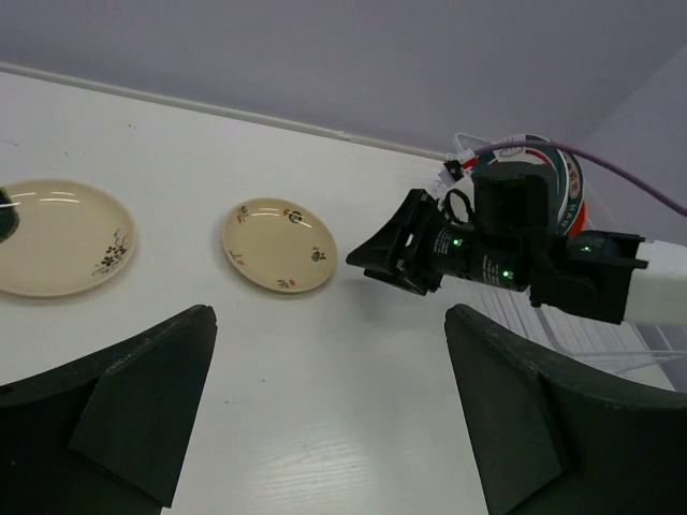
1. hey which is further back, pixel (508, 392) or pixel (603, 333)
pixel (603, 333)
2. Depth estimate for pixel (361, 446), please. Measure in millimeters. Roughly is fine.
about 435 millimeters
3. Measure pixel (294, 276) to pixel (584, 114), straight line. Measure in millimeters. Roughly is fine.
about 750 millimeters
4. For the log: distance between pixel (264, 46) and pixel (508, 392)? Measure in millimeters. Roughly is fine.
about 669 millimeters
